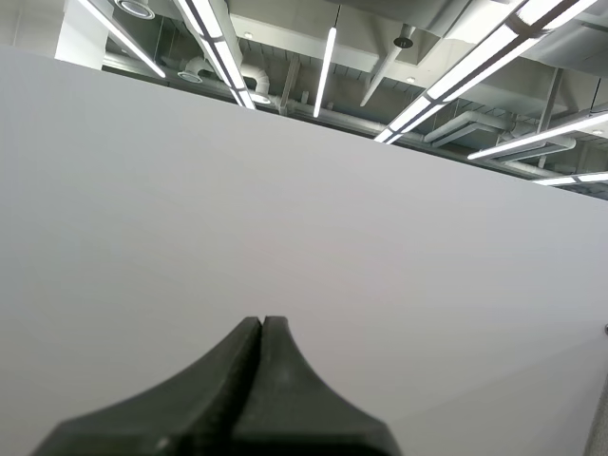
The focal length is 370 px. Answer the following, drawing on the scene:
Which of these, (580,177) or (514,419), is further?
(580,177)

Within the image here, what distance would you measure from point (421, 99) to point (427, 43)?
644 millimetres

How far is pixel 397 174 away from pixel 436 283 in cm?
14.1

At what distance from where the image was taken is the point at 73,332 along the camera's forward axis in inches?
17.37

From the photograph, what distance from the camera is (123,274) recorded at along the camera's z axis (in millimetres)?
436

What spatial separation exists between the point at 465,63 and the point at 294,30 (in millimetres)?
1678

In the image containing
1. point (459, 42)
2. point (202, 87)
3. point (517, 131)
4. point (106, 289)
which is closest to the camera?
point (106, 289)

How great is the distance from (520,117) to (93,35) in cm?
472.3

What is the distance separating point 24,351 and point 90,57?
424.5 cm

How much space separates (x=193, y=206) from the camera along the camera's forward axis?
1.420 feet

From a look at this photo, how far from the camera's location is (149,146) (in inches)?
16.91

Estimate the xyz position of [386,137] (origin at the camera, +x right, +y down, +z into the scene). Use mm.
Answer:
(947, -1124, 4370)

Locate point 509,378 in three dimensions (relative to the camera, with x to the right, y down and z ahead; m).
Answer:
(0.256, 0.185, 0.459)

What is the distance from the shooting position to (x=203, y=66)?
439.3 cm

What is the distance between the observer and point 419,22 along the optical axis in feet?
7.587

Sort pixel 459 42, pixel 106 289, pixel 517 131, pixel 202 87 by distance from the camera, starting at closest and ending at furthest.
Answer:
pixel 106 289, pixel 459 42, pixel 517 131, pixel 202 87

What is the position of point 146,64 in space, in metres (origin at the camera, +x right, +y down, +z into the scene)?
(-1.806, -1.900, 4.131)

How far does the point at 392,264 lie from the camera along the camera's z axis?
1.458 feet

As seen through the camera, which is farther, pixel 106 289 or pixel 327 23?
pixel 327 23

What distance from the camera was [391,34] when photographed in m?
3.533

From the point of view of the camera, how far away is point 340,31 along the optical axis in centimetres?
350.5

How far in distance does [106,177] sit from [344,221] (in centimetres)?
28.4
